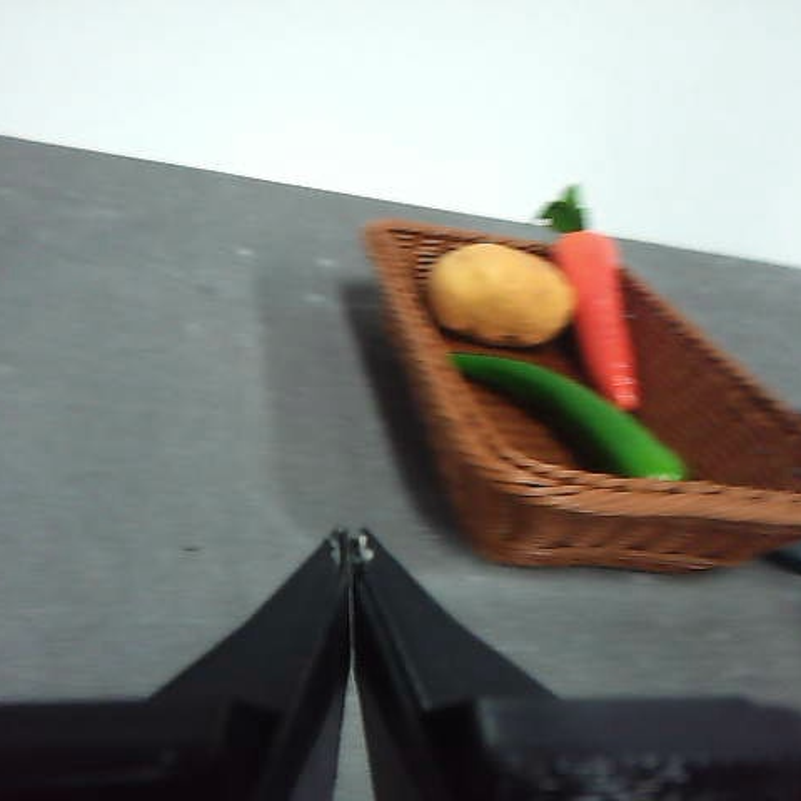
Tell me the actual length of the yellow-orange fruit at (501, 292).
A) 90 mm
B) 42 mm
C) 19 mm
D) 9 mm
A

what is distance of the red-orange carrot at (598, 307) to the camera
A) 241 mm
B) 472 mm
B

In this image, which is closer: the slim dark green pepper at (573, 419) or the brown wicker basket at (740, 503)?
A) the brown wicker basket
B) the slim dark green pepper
A

